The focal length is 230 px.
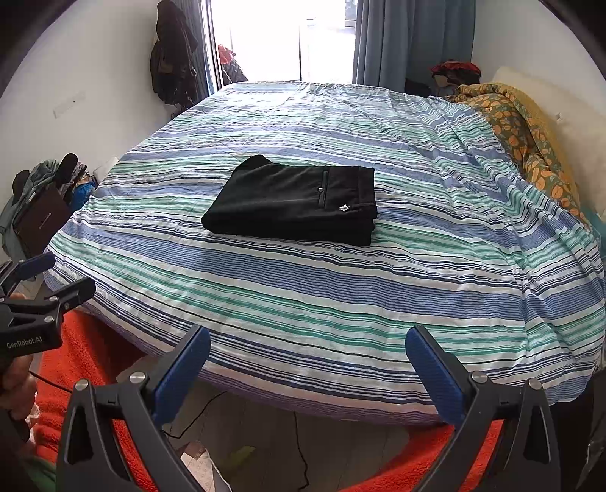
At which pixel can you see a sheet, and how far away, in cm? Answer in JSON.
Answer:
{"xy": [341, 303], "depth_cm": 34.5}

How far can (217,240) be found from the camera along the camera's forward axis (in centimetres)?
42.9

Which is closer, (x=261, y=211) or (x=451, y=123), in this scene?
(x=261, y=211)

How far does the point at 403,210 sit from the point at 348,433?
2.327ft

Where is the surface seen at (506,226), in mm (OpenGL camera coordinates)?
(501, 85, -421)

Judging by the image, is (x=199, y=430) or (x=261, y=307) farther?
(x=199, y=430)

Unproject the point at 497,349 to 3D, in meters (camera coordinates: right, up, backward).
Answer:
(0.306, -0.142, -0.258)

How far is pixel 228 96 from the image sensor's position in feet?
3.76

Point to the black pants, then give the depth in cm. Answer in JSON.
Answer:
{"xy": [294, 201], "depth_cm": 43.7}

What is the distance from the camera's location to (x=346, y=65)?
70.49 inches

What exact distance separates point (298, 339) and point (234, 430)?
0.60 meters

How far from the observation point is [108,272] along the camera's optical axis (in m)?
0.37

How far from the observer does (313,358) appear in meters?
0.29

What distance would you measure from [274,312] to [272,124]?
2.576ft

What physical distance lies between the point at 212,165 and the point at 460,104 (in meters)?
1.20

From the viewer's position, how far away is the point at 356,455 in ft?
1.86

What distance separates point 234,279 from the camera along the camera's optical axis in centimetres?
37.1

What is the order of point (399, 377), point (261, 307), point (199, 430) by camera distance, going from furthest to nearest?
1. point (199, 430)
2. point (261, 307)
3. point (399, 377)

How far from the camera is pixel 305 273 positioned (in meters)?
0.38

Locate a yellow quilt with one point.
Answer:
[530, 136]
